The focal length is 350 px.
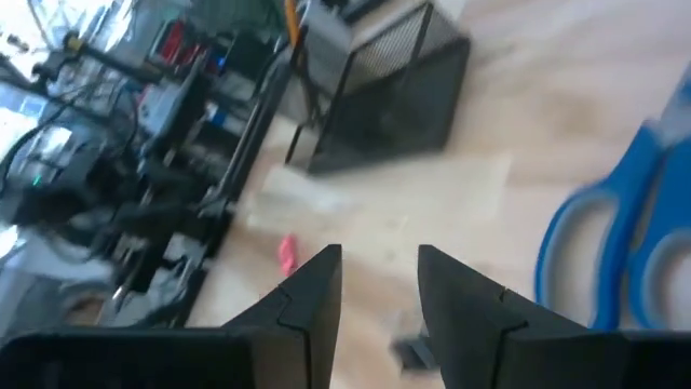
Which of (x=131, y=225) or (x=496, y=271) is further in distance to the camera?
(x=131, y=225)

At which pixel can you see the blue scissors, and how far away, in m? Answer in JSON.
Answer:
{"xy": [633, 233], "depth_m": 0.141}

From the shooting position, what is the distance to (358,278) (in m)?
0.281

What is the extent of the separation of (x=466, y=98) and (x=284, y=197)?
282 mm

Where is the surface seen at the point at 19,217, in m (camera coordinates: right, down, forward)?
(-0.381, 0.025, 0.404)

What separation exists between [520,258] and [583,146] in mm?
65

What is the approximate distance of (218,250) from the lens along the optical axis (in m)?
0.619

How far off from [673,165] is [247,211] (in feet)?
1.728

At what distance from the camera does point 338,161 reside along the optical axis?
0.344 m

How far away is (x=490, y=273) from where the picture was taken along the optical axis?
191 mm

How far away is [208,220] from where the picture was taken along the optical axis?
2.039ft

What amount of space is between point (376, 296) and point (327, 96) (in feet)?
0.654

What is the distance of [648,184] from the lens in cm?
14.2

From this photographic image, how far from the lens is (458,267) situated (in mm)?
87

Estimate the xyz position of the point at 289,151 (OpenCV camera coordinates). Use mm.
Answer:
(-66, -51, 405)

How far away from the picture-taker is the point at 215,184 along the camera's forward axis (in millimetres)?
659

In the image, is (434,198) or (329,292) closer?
(329,292)

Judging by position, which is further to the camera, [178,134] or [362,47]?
[178,134]
